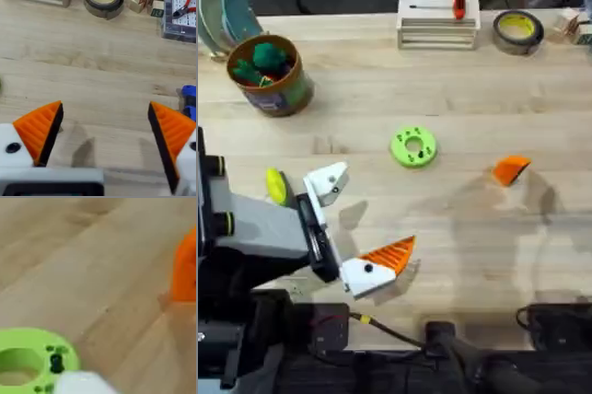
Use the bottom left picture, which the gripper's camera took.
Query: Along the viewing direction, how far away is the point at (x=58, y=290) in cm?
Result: Around 46.6 cm.
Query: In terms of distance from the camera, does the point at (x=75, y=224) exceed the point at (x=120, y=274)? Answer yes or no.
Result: Yes.
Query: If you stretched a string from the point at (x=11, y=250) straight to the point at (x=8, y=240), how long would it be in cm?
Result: ~1.9 cm
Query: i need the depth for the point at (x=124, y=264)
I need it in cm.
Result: Looks like 50.4 cm.
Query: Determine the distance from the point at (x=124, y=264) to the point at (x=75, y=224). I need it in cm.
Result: roughly 9.5 cm
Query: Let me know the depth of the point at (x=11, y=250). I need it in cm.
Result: I'd estimate 51.9 cm.
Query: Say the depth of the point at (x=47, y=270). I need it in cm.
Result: About 49.2 cm.
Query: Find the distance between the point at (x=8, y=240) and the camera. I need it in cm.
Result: Maybe 53.3 cm.
